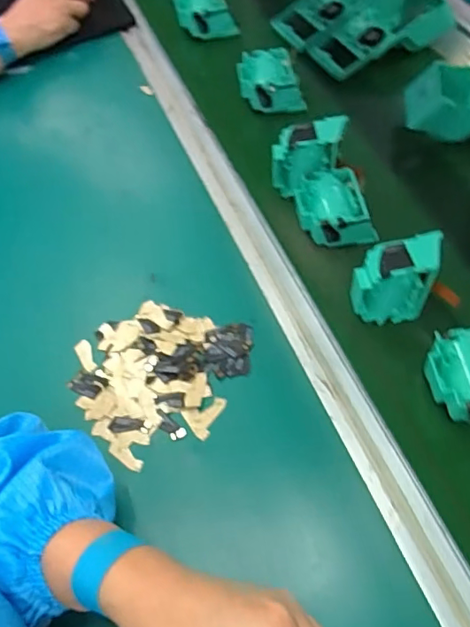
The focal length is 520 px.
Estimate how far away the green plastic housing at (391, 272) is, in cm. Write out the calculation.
Endpoints: (395, 240), (395, 324)
Physical size ≈ 7.7 cm
Size in pixels = 324 - 240 = 84 px
Distance = focal length · physical size / size in pixels = 520 · 7.7 / 84 = 47.7 cm
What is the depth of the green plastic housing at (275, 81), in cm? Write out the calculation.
Endpoints: (238, 82), (299, 82)
Physical size ≈ 7.8 cm
Size in pixels = 299 - 238 = 61 px
Distance = focal length · physical size / size in pixels = 520 · 7.8 / 61 = 66.5 cm
